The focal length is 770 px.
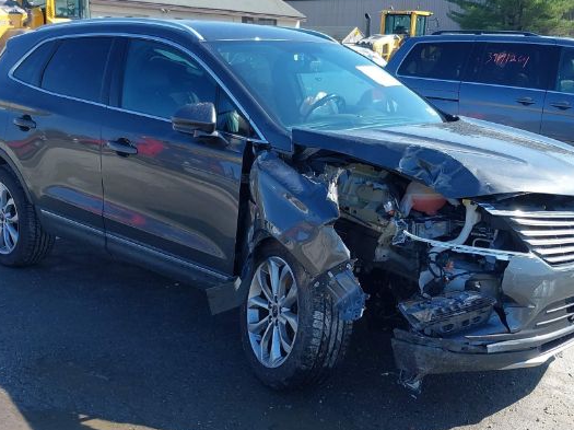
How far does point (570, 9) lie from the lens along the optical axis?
42031mm

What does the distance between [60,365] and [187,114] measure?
1644 millimetres

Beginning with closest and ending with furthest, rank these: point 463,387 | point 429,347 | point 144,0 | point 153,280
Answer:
point 429,347
point 463,387
point 153,280
point 144,0

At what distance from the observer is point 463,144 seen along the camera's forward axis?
13.7 feet

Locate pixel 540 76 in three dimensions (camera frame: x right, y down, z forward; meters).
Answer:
(3.25, -1.78, 9.83)

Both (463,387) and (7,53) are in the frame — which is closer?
(463,387)

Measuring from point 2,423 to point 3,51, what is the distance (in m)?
3.53

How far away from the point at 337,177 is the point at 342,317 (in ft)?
2.51

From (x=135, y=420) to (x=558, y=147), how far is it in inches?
113

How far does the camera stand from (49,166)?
568 cm

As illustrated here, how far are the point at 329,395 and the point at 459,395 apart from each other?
0.72 metres

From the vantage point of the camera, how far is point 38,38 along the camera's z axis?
6.08 metres

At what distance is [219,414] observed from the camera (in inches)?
157

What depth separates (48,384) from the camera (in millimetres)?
4324

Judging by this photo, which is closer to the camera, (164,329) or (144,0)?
(164,329)

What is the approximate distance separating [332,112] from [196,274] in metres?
1.29

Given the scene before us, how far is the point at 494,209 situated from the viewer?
367 centimetres

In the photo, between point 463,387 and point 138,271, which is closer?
point 463,387

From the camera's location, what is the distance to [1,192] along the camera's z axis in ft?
20.6

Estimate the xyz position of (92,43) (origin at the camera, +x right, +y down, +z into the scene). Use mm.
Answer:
(-1386, -1223, 5578)

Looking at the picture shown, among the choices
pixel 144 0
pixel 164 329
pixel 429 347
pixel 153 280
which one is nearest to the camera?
pixel 429 347

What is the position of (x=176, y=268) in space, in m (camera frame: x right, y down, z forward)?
(-0.69, 0.33, 4.84)

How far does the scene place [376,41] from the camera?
1069 inches
